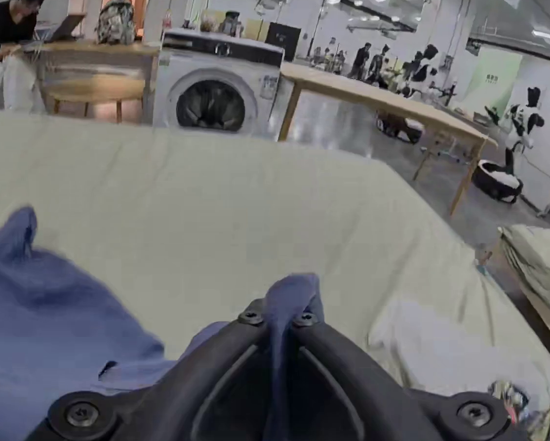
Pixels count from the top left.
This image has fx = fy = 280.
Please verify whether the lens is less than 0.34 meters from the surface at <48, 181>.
no
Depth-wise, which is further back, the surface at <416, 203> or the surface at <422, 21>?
the surface at <422, 21>
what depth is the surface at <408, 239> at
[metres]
0.57 meters
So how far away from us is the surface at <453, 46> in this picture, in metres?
4.56 meters
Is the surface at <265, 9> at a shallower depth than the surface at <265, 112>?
no
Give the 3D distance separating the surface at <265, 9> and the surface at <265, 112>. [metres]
7.15 meters
